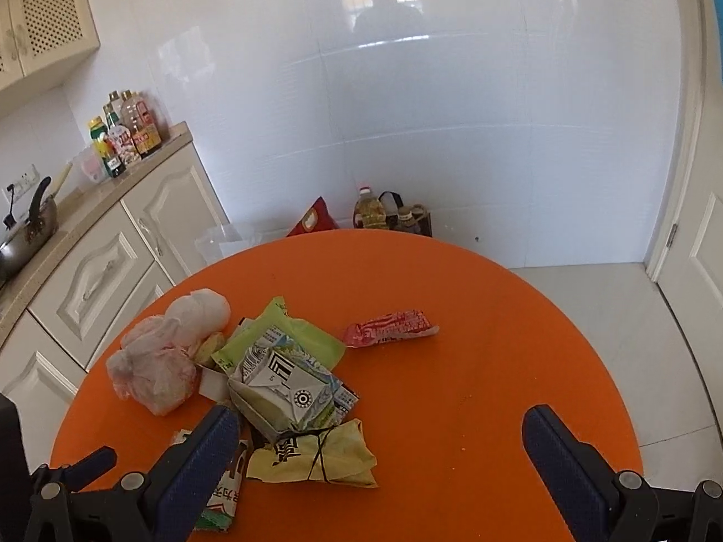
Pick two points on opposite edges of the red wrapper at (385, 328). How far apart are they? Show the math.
True size ~ 7.3 cm
Edges: (342, 336), (429, 321)
Size in pixels = sqrt((429 - 342)**2 + (336 - 321)**2) = 88 px
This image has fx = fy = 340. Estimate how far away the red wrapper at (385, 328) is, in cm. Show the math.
Distance from the camera = focal length * true size / size in pixels = 340 * 7.3 / 88 = 28.2 cm
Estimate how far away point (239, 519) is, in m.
0.191
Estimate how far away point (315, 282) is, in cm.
35.0
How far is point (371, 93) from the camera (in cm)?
89.7
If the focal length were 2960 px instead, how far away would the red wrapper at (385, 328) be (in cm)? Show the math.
Distance from the camera = focal length * true size / size in pixels = 2960 * 7.3 / 88 = 245.5 cm
